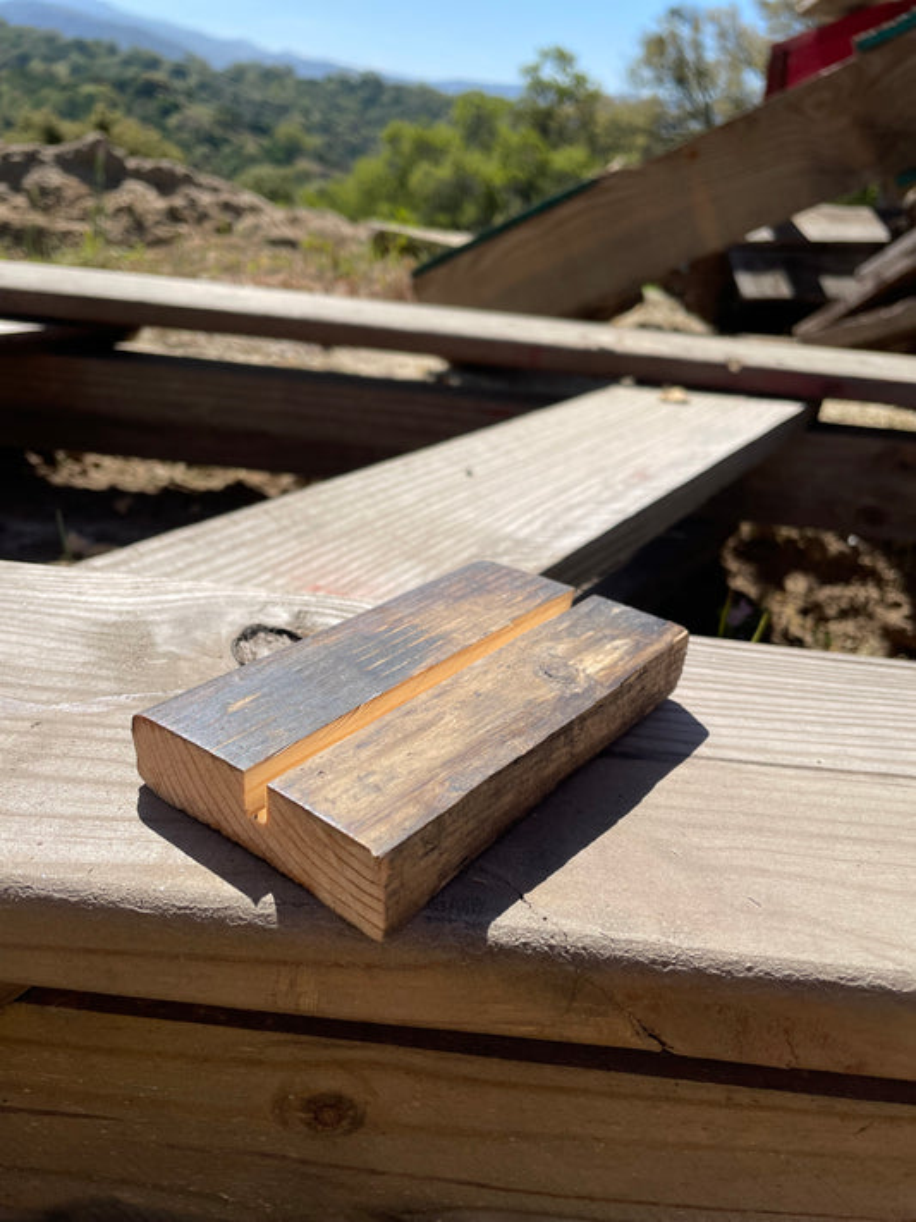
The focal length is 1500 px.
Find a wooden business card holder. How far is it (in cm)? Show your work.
Pixel: (408, 733)
Edge pixels: (186, 810), (686, 635)
Apparent span = √((686 − 186)² + (810 − 635)²) = 530 px
Actual span ≈ 11.0 cm
Depth = focal length × actual span ÷ apparent span = 1500 × 11.0 ÷ 530 = 31.1 cm
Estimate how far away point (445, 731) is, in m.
0.31
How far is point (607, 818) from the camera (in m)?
0.33
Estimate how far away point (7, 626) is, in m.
0.37
